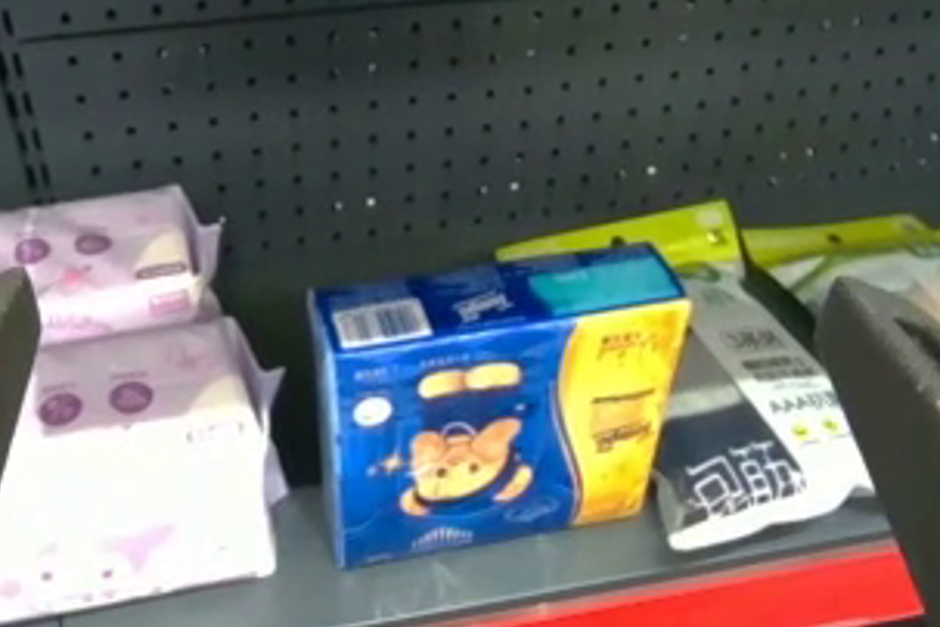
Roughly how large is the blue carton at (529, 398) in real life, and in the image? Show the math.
Actual size ≈ 16.0 cm
Edge pixels: (325, 429), (669, 378)
Apparent size = sqrt((669 - 325)^2 + (429 - 378)^2) = 348 px
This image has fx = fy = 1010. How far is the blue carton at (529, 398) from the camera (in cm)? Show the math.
Distance from the camera = focal length * actual size / apparent size = 1010 * 16.0 / 348 = 46.4 cm
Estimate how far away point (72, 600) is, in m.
0.481
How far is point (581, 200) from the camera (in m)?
0.679
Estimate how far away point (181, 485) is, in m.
0.453
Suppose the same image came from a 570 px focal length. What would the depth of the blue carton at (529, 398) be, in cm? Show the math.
Distance from the camera = focal length * actual size / apparent size = 570 * 16.0 / 348 = 26.2 cm
